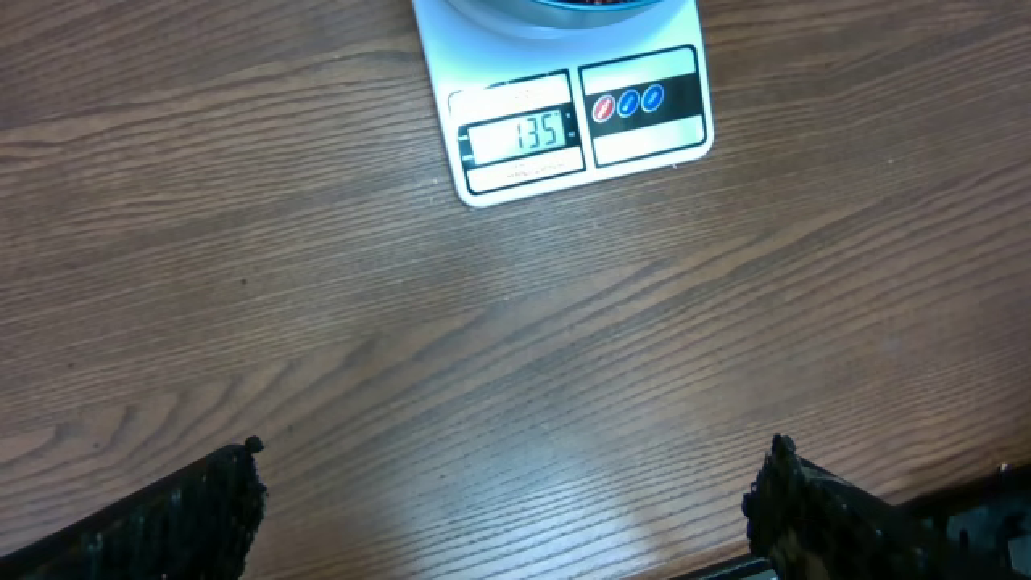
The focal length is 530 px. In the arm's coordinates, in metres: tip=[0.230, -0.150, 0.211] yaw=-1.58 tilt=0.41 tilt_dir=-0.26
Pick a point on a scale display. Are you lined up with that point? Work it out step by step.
Scale display: at (532, 134)
Where the gripper would land: (474, 324)
Error right in the image ≈ 0.031 m
Error up in the image ≈ 0.109 m
Image right, in the arm's axes = (cos(yaw), sin(yaw)) = (cos(-1.58), sin(-1.58)) = (-0.009, -1.000)
Image up, in the arm's axes = (-sin(yaw), cos(yaw)) = (1.000, -0.009)
Move = error right × image right + error up × image up = 0.031 × (-0.009, -1.000) + 0.109 × (1.000, -0.009) = (0.109, -0.032) m
Target = tip + move = (0.230, -0.150) + (0.109, -0.032) = (0.339, -0.182) m
Length of the move = √(0.109² + (-0.032)²) = 0.114 m
Lined up (within 0.02 m)? 0.114 ≥ 0.02, so no
